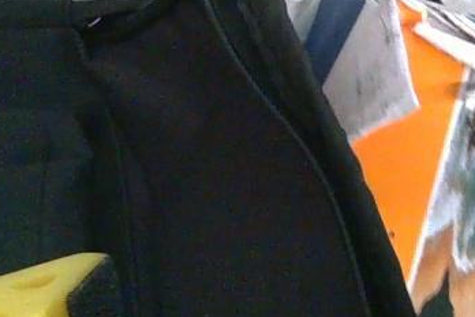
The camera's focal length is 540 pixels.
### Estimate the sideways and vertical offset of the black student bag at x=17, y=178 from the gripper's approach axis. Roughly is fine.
To line the gripper up with the black student bag at x=17, y=178 in its own frame, it should move 133mm left and 73mm down.

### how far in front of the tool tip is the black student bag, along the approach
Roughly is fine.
The fingertips would draw level with the black student bag after a forward move of 131mm.

